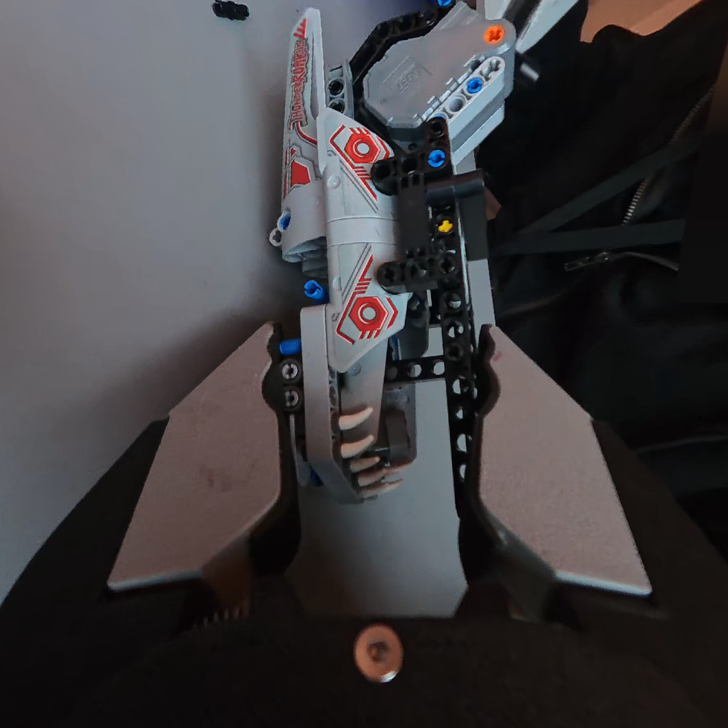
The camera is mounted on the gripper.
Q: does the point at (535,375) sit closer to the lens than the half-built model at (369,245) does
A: Yes
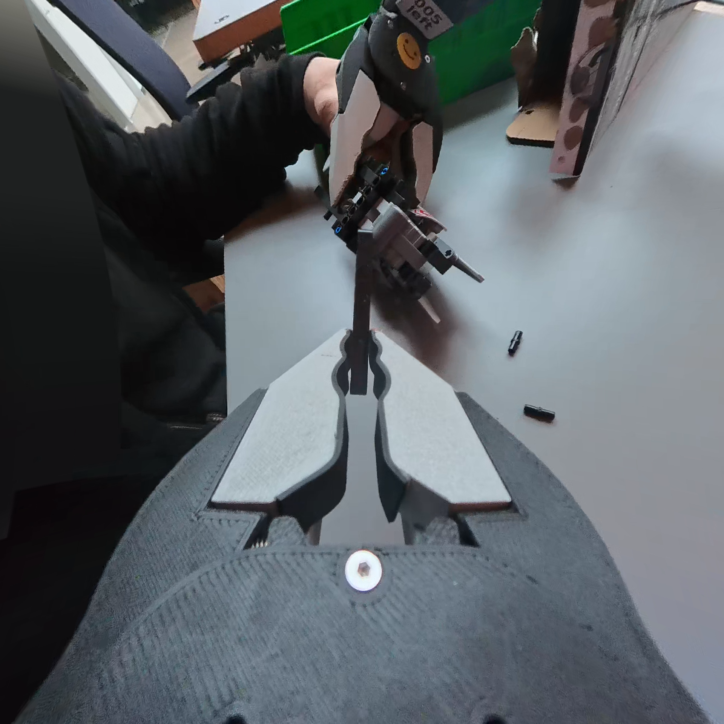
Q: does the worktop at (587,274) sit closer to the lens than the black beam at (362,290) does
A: No
